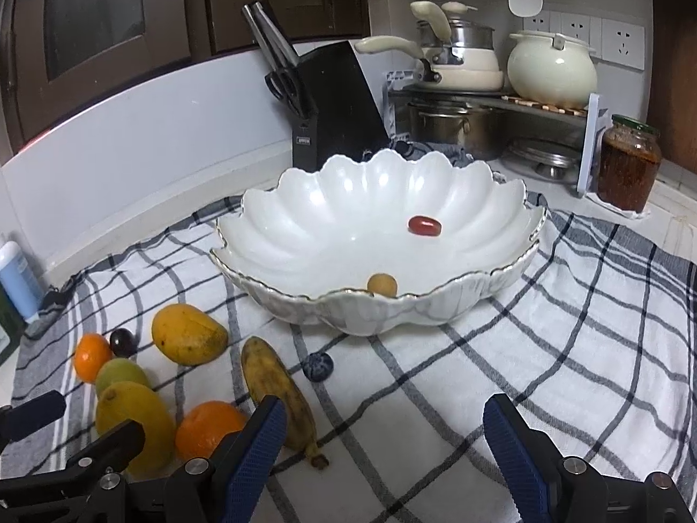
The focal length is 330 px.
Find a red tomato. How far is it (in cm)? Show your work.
Location: (424, 225)
Edges: (408, 223), (441, 229)
Size in the image = sqrt((441 - 408)^2 + (229 - 223)^2) = 34 px
Physical size: about 3.5 cm
Distance = focal length * physical size / size in the image = 330 * 3.5 / 34 = 34.0 cm
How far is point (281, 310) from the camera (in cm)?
20.6
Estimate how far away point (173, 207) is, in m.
0.450
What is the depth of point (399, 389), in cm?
21.0
